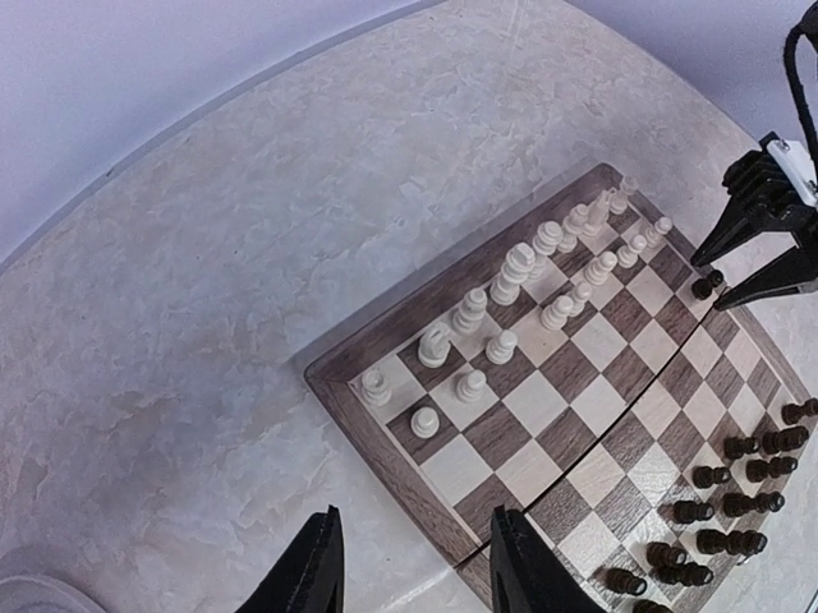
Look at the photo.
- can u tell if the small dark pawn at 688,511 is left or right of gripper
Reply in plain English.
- In the photo, the small dark pawn at 688,511 is found to the right of the gripper.
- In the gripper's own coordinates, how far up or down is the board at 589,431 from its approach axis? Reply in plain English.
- The up/down offset of the board at 589,431 from the tool axis, in the gripper frame, is 0.089 m down.
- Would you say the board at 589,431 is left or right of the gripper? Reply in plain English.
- Measured against the claw, the board at 589,431 lies right.
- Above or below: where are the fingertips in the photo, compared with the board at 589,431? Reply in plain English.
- The fingertips appear below the board at 589,431 in the photo.
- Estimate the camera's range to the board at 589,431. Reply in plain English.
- The camera depth at the board at 589,431 is 0.250 m.
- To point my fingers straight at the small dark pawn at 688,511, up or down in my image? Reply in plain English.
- Seen from the hand camera, aiming at the small dark pawn at 688,511 calls for a shift down.
